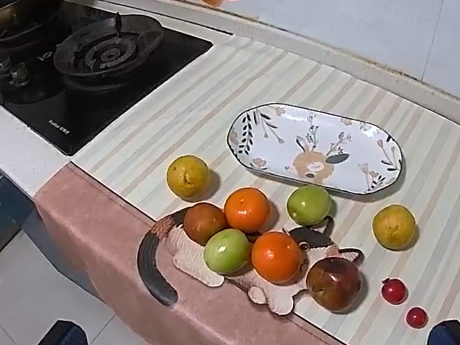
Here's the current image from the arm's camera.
**Question:** Seen in the photo, is the oval floral plate seen at (300,145) positioned left or right of the frying pan seen at (17,9)?
a) left b) right
**Answer:** b) right

**Question:** Quick check: is the brown fruit seen at (333,281) less than 8.7 cm wide?
a) Yes b) No
**Answer:** a) Yes

**Question:** For moving the frying pan seen at (17,9) to the oval floral plate seen at (300,145), state the direction in the image: up or down.
a) up b) down
**Answer:** b) down

**Question:** Which horizontal direction does the brown fruit seen at (333,281) take toward the frying pan seen at (17,9) in this image, right or left?
a) right b) left
**Answer:** b) left

**Question:** Relative to where the brown fruit seen at (333,281) is, is the frying pan seen at (17,9) closer to the lens or farther from it?
a) closer b) farther
**Answer:** b) farther

**Question:** quick one: in the image, would the oval floral plate seen at (300,145) go down or up to get to the brown fruit seen at (333,281)?
a) down b) up
**Answer:** a) down

